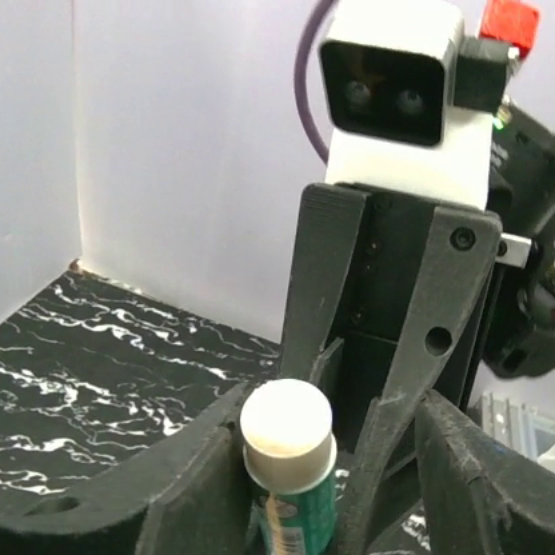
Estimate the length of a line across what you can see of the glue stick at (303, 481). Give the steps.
Real span ≈ 1.6 cm
Opposite edges: (254, 487), (334, 478)
Span in pixels = √((334 − 254)² + (487 − 478)²) = 81 px
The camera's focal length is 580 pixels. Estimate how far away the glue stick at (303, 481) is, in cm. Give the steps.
Depth = focal length × real span ÷ span in pixels = 580 × 1.6 ÷ 81 = 11.5 cm
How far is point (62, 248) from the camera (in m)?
0.905
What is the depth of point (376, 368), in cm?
20.9
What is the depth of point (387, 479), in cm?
17.1
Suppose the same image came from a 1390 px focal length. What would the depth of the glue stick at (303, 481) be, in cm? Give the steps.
Depth = focal length × real span ÷ span in pixels = 1390 × 1.6 ÷ 81 = 27.5 cm
